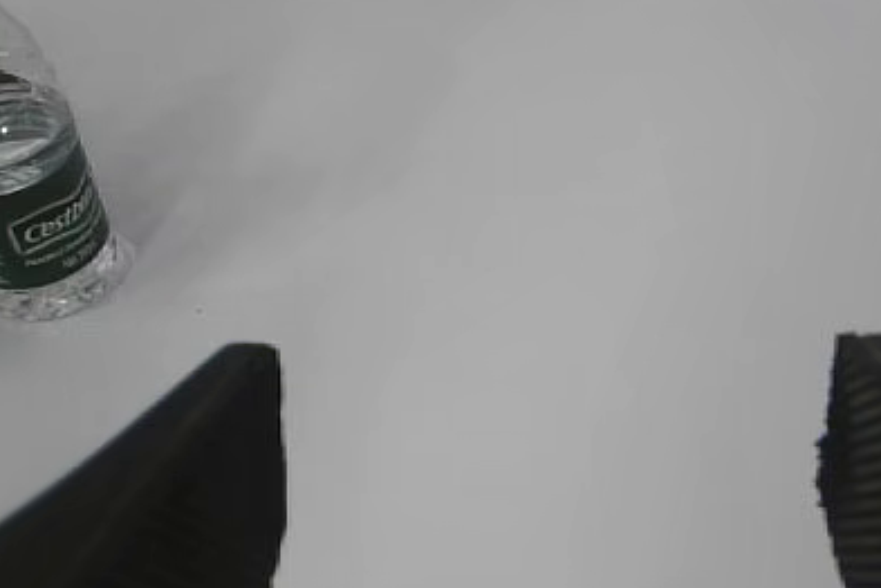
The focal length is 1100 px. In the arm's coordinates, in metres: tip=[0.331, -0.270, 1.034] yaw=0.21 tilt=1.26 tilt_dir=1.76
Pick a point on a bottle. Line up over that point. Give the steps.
Bottle: pixel (19, 176)
Where the gripper would land: below the picture
Error right in the picture: about -0.193 m
Error up in the picture: about 0.253 m
Picture right, in the arm's axes = (cos(yaw), sin(yaw)) = (cos(0.21), sin(0.21)) = (0.978, 0.208)
Picture up, in the arm's axes = (-sin(yaw), cos(yaw)) = (-0.208, 0.978)
Move = error right * picture right + error up * picture up = -0.193 * (0.978, 0.208) + 0.253 * (-0.208, 0.978) = (-0.241, 0.207) m
Target = tip + move = (0.331, -0.270) + (-0.241, 0.207) = (0.090, -0.063) m
Length of the move = sqrt((-0.241)^2 + 0.207^2) = 0.318 m
Lined up already (within 0.02 m)? 0.318 >= 0.02, so no
